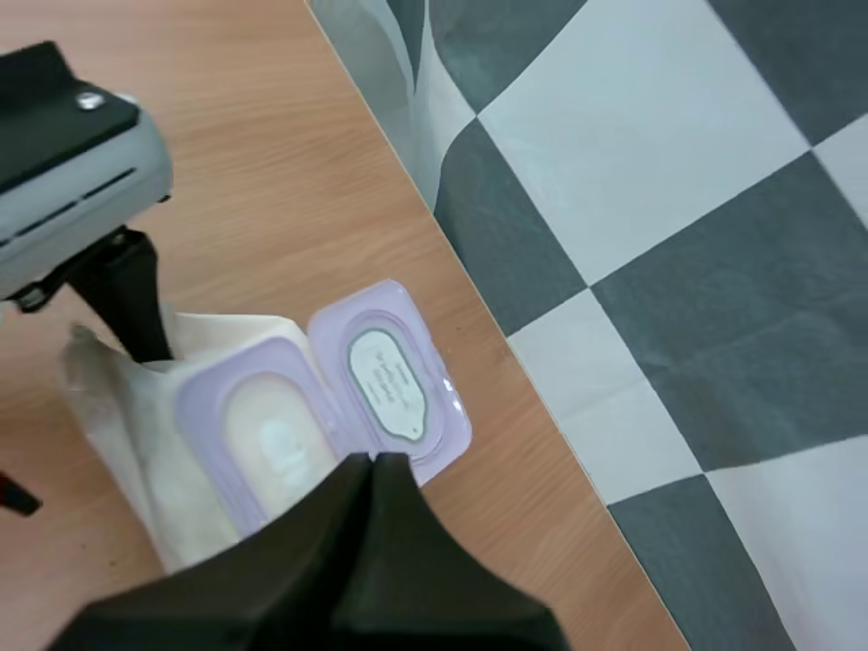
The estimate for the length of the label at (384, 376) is 6.8cm.
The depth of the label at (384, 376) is 29.9cm.
